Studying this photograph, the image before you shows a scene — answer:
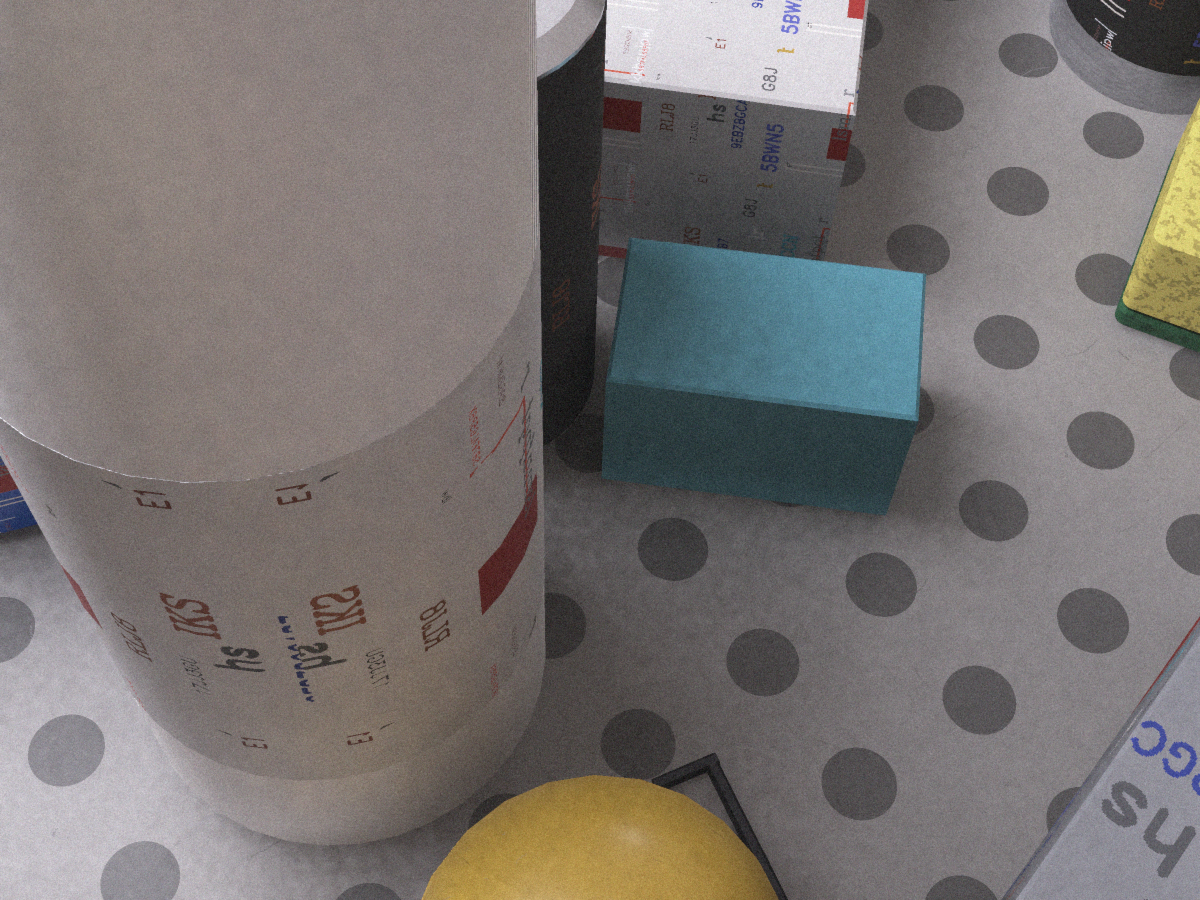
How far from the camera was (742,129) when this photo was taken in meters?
0.39

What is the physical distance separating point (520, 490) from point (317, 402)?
2.88 inches

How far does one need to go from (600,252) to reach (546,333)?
7.6cm

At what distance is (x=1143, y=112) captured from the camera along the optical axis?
468 millimetres

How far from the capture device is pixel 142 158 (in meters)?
0.17

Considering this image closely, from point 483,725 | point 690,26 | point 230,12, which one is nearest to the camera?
point 230,12

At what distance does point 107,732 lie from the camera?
375mm

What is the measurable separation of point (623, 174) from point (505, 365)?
170 mm

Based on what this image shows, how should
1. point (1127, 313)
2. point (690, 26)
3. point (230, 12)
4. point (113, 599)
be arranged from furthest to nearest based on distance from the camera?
point (1127, 313), point (690, 26), point (113, 599), point (230, 12)

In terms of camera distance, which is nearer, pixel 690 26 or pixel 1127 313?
pixel 690 26

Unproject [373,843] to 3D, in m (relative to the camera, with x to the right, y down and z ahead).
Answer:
(-0.047, 0.082, 0.364)

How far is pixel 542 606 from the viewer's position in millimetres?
355

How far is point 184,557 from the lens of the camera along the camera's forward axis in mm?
249

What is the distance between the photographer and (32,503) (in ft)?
0.86

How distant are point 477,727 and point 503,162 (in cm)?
15.6

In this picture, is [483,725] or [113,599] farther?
[483,725]

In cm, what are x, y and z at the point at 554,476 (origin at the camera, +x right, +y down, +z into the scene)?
(-1.1, 0.6, 40.8)

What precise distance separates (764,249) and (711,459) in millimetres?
63

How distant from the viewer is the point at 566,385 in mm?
392

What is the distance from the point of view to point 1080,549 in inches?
15.82

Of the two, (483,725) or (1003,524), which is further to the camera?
(1003,524)

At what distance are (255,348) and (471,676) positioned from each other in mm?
127

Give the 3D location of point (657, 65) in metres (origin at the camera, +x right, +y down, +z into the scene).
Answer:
(0.013, -0.085, 0.386)
